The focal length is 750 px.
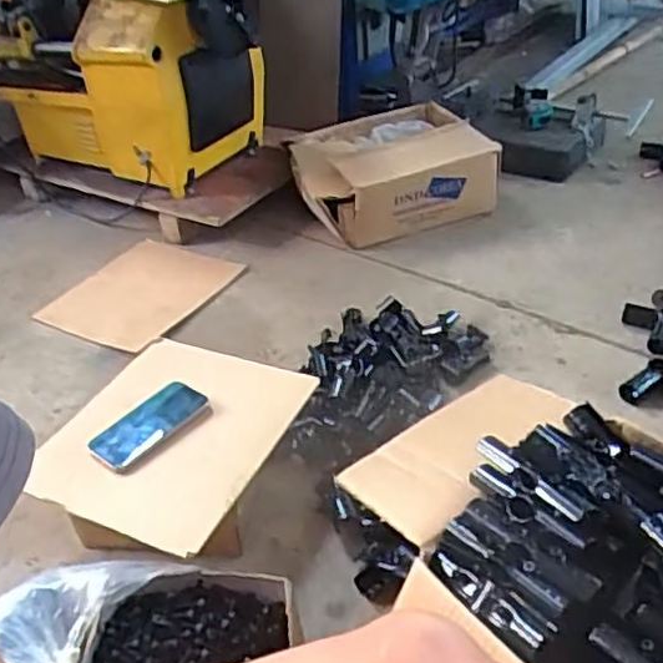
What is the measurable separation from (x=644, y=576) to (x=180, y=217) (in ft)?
3.73

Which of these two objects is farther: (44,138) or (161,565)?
(44,138)

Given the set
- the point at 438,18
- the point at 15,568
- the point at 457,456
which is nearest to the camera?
the point at 457,456

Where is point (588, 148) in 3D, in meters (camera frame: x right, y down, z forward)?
(0.552, -0.393, 1.641)

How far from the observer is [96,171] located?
64.29 inches

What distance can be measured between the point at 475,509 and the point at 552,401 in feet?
0.69

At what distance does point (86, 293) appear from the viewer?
1.39 metres

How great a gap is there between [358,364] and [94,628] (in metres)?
0.51

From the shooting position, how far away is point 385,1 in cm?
174.5

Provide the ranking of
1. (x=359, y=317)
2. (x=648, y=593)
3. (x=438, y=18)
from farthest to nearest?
(x=438, y=18) > (x=359, y=317) > (x=648, y=593)

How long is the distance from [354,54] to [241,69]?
614mm

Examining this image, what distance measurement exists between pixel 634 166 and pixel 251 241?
2.703 feet

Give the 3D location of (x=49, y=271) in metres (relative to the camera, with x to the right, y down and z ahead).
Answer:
(-0.579, -0.124, 1.514)

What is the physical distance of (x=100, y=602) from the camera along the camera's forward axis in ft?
2.42

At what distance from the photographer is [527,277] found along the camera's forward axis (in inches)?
52.64

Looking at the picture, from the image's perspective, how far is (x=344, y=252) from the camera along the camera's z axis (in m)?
1.45

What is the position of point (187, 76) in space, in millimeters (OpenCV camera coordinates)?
(-275, -487, 1417)

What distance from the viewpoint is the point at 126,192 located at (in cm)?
159.9

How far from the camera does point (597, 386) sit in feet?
3.56

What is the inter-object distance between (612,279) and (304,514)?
72.4 cm

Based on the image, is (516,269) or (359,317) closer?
(359,317)

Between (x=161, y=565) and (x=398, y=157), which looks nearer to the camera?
(x=161, y=565)

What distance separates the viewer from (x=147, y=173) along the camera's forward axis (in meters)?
1.53
